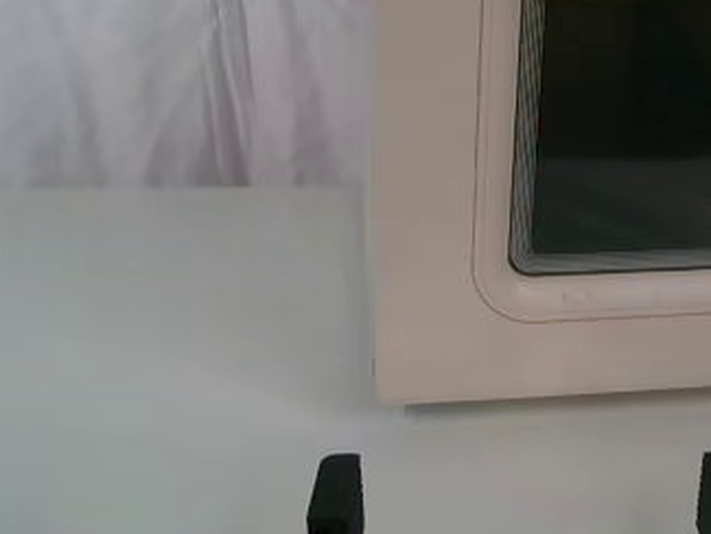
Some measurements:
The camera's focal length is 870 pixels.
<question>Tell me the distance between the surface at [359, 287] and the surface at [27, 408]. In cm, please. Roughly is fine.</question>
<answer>18 cm.</answer>
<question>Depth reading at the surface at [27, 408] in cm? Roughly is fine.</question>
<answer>42 cm.</answer>
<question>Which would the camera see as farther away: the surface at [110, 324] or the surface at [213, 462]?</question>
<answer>The surface at [110, 324].</answer>
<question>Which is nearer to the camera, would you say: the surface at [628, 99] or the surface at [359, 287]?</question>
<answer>The surface at [628, 99].</answer>
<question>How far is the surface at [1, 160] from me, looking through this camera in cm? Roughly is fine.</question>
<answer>71 cm.</answer>
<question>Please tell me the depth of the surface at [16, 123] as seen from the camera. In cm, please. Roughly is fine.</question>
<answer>70 cm.</answer>
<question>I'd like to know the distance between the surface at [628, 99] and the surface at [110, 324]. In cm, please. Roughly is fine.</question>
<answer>30 cm.</answer>
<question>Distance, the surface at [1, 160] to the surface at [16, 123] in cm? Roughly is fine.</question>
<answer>3 cm.</answer>
